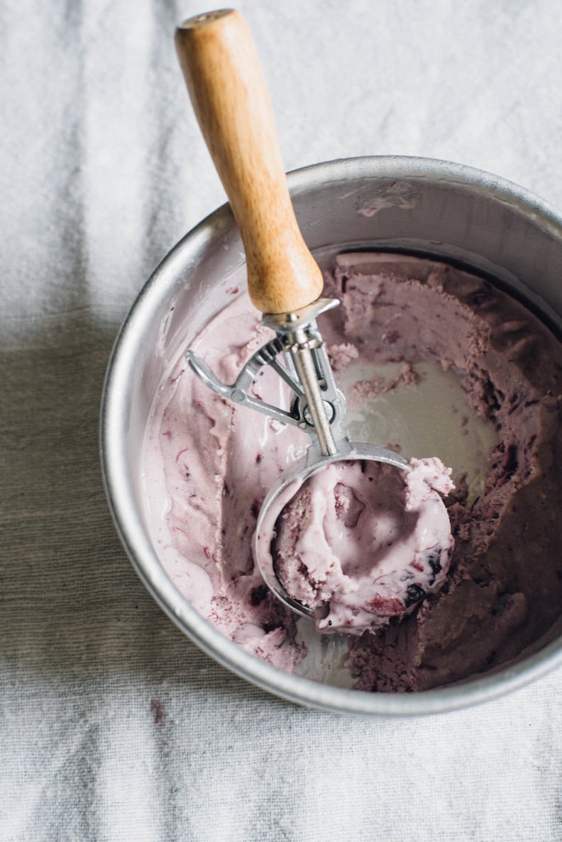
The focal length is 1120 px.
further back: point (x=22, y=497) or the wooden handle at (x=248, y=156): point (x=22, y=497)
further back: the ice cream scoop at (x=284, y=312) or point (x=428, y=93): point (x=428, y=93)
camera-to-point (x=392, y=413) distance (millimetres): 470
